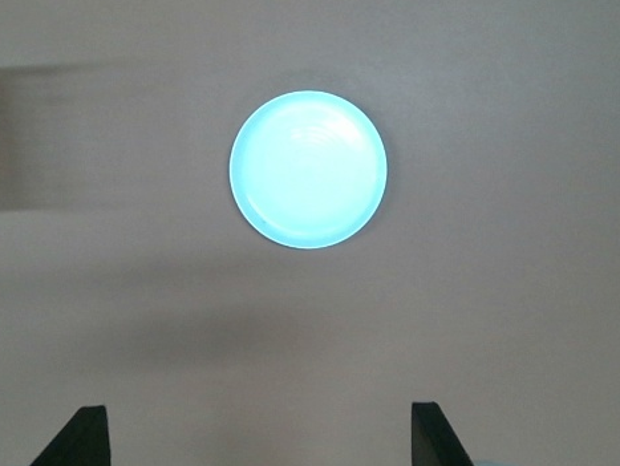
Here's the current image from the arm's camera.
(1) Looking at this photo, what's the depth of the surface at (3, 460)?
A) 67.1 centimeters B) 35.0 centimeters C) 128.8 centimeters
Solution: A)
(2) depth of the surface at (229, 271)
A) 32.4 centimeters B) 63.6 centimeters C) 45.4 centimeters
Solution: B)
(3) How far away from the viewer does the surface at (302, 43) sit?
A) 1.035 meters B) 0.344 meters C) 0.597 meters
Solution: C)
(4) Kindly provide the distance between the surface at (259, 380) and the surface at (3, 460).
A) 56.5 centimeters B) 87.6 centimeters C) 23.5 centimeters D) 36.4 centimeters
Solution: D)
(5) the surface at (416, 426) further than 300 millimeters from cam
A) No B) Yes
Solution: A)
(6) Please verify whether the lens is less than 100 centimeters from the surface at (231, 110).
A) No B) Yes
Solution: B)
